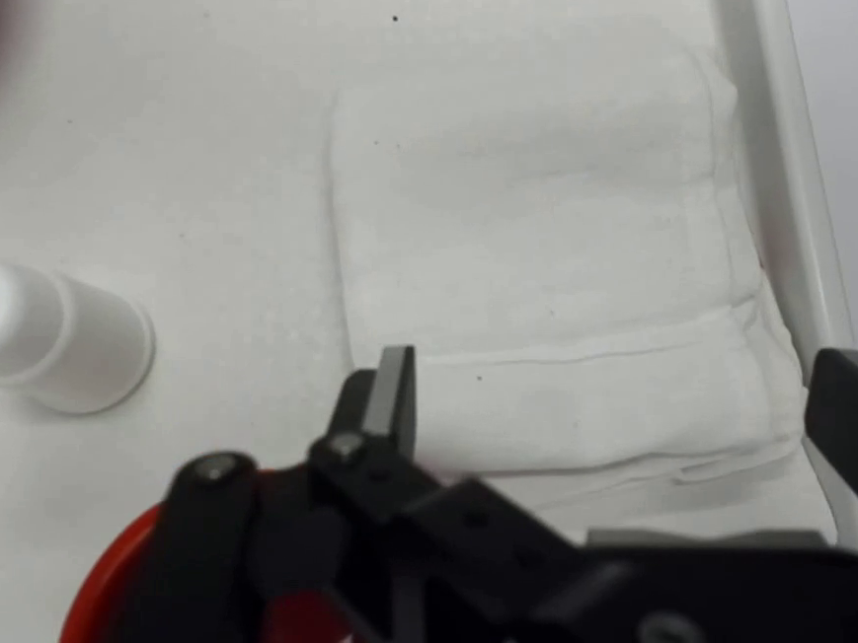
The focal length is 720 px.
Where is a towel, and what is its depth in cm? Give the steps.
Location: (544, 240)
Endpoints: (344, 303), (753, 249)
Size in pixels = √((753 − 344)² + (303 − 249)²) = 413 px
Physical size ≈ 15.4 cm
Distance = focal length × physical size / size in pixels = 720 × 15.4 / 413 = 26.8 cm
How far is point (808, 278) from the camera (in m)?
0.271
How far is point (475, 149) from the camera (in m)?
0.273
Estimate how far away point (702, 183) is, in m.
0.276
